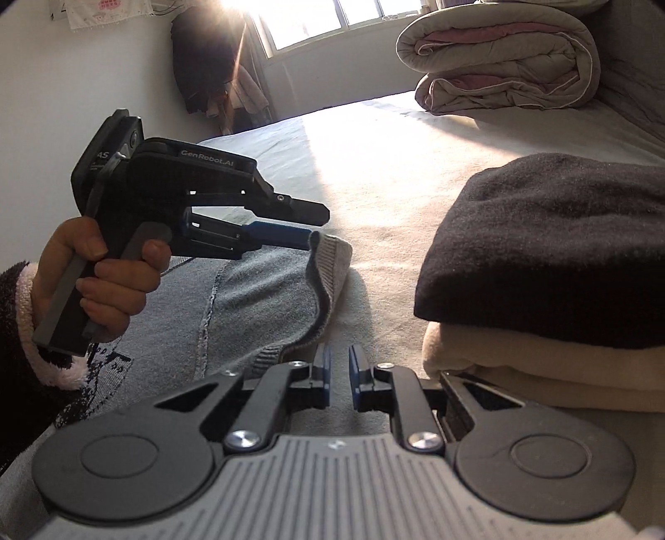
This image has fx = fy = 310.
depth separation the surface at (387, 134) to the surface at (278, 44) ... 1.520 metres
depth separation the surface at (302, 336) to the surface at (231, 274) ... 0.099 metres
depth separation the surface at (312, 376) to the surface at (313, 417) ... 0.058 metres
the surface at (567, 260) depth (from camera) ... 0.083 metres
